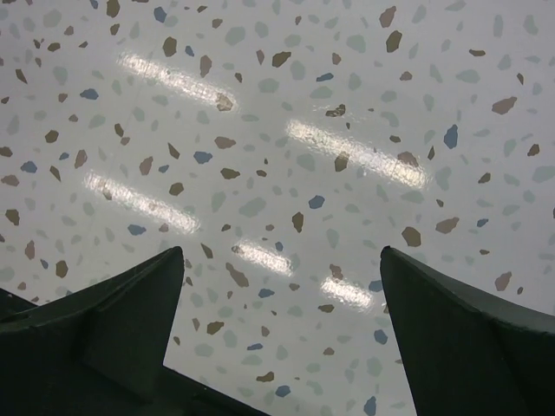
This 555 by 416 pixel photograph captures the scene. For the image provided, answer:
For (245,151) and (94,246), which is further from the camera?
(94,246)

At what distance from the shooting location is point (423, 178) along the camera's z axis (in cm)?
31.9

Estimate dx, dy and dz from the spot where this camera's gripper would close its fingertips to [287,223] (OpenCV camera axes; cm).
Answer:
(0.4, -0.8, 18.5)

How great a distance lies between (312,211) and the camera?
13.05 inches

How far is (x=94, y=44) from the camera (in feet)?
1.118

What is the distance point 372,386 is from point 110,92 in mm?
397

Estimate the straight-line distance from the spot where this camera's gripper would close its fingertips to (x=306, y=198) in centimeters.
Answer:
18.6

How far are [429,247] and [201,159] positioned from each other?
0.777 feet

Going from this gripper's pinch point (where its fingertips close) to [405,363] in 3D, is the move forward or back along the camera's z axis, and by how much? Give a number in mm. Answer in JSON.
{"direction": "back", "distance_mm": 28}

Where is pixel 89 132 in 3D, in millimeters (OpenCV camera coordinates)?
(-201, -84, 348)

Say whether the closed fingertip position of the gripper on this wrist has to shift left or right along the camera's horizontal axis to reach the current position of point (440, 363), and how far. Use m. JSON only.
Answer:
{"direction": "right", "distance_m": 0.045}

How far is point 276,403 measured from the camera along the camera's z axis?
34.9 centimetres

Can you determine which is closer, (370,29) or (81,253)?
(370,29)

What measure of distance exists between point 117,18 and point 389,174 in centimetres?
31.0

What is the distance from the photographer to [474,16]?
304mm

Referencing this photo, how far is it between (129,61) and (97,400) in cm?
34.3

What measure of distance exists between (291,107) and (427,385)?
0.274m

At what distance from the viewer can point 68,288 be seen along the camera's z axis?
36.3cm

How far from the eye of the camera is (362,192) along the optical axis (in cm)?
32.5

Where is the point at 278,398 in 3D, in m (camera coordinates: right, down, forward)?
(-0.006, 0.190, 0.349)

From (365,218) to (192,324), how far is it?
206 mm

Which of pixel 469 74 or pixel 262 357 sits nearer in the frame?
pixel 469 74

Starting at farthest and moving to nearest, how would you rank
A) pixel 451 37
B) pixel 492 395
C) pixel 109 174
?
pixel 109 174 > pixel 451 37 > pixel 492 395

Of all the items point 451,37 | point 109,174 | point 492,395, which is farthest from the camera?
point 109,174

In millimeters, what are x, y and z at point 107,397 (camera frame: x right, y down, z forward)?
(-45, 47, 86)

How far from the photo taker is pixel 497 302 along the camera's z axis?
88mm

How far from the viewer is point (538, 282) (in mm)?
315
